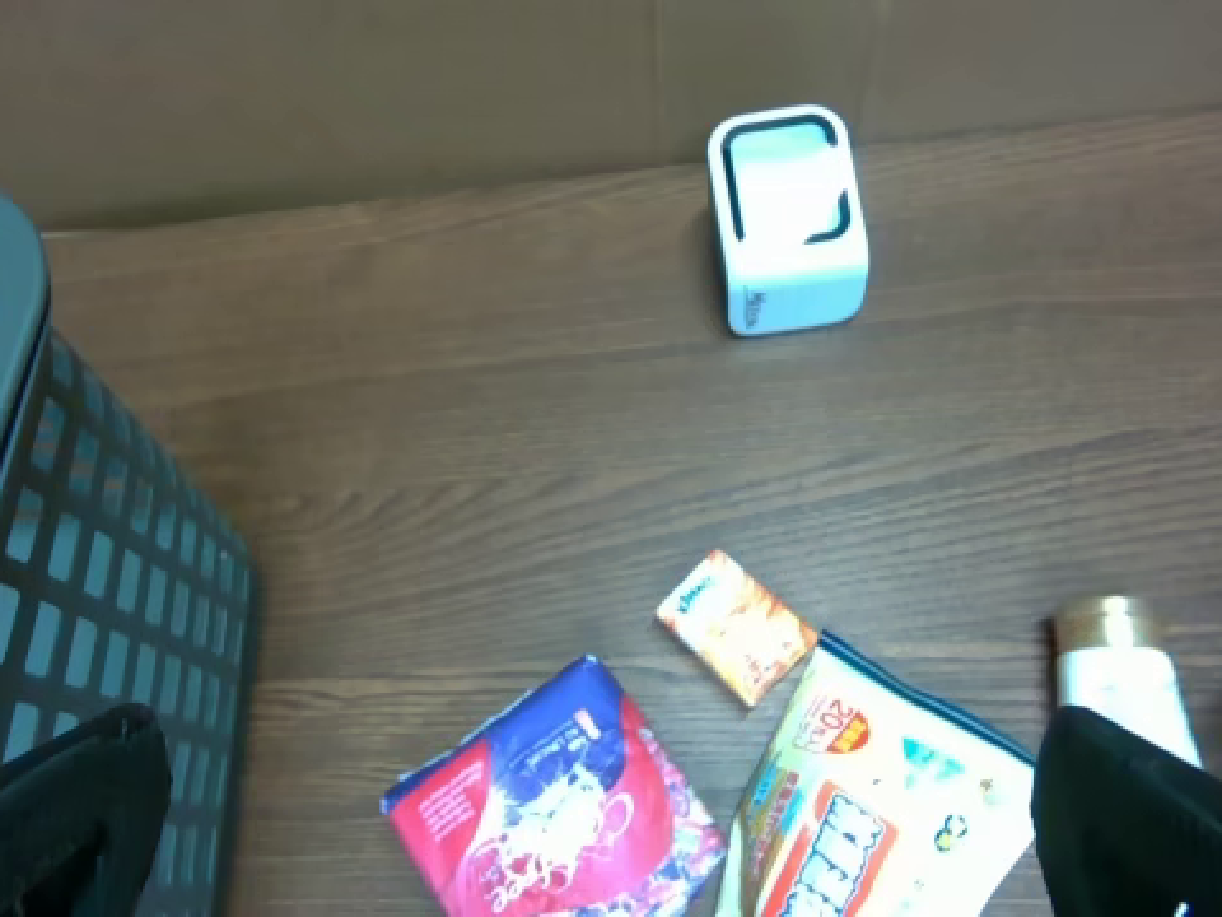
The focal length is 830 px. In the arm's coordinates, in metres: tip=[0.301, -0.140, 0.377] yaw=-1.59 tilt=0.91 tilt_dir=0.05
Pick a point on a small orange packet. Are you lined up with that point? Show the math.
Small orange packet: pixel (721, 612)
Going straight down, the gripper lands at: (640, 836)
Offset right in the image ≈ 0.047 m
Offset up in the image ≈ 0.115 m
Image right, in the arm's axes = (cos(yaw), sin(yaw)) = (cos(-1.59), sin(-1.59)) = (-0.019, -1.000)
Image up, in the arm's axes = (-sin(yaw), cos(yaw)) = (1.000, -0.019)
Move = offset right × image right + offset up × image up = 0.047 × (-0.019, -1.000) + 0.115 × (1.000, -0.019) = (0.114, -0.049) m
New position = tip + move = (0.301, -0.140) + (0.114, -0.049) = (0.415, -0.189) m
Distance to move = √(0.114² + (-0.049)²) = 0.124 m
Lined up (within 0.02 m)? 0.124 ≥ 0.02, so no
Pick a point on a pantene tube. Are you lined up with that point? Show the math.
Pantene tube: pixel (1118, 676)
Going straight down, the gripper lands at: (640, 836)
Offset right in the image ≈ 0.242 m
Offset up in the image ≈ 0.074 m
Image right, in the arm's axes = (cos(yaw), sin(yaw)) = (cos(-1.59), sin(-1.59)) = (-0.019, -1.000)
Image up, in the arm's axes = (-sin(yaw), cos(yaw)) = (1.000, -0.019)
Move = offset right × image right + offset up × image up = 0.242 × (-0.019, -1.000) + 0.074 × (1.000, -0.019) = (0.069, -0.243) m
New position = tip + move = (0.301, -0.140) + (0.069, -0.243) = (0.370, -0.383) m
Distance to move = √(0.069² + (-0.243)²) = 0.253 m
Lined up (within 0.02 m)? 0.253 ≥ 0.02, so no
